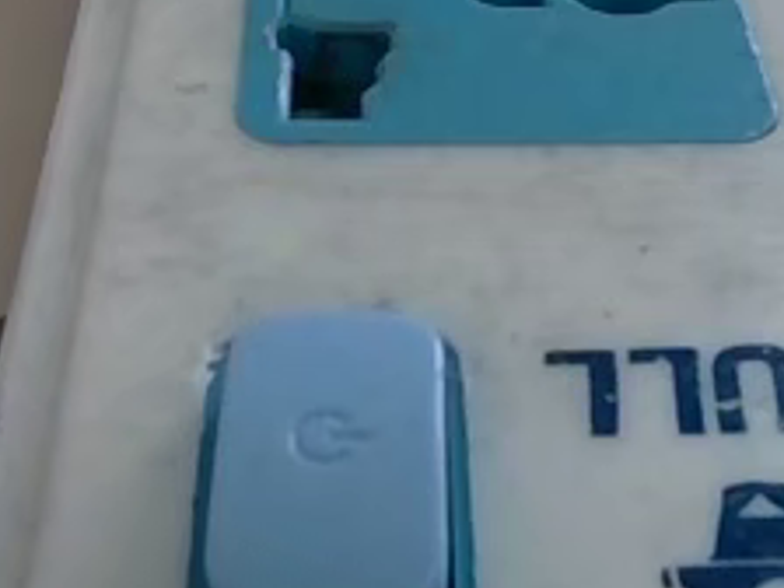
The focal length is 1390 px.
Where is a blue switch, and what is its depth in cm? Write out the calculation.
Pixel: (330, 505)
Endpoints: (201, 498), (463, 498)
Size in the image = 463 - 201 = 262 px
True size ≈ 1.2 cm
Depth = focal length · true size / size in the image = 1390 · 1.2 / 262 = 6.4 cm
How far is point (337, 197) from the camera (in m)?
0.08
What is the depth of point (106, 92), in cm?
8.7
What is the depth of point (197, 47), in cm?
8.9
